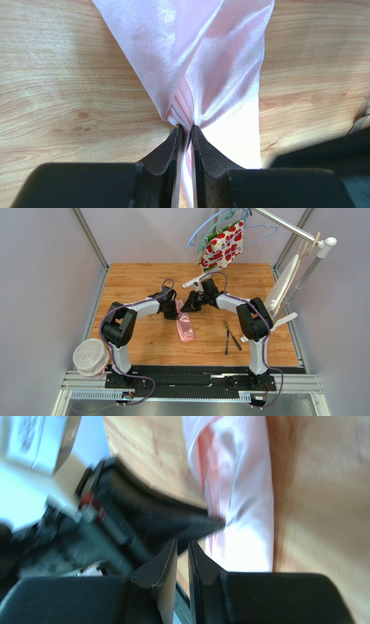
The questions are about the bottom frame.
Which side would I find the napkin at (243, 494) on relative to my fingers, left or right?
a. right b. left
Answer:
a. right
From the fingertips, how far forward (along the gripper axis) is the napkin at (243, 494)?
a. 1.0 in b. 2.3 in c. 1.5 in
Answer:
c. 1.5 in
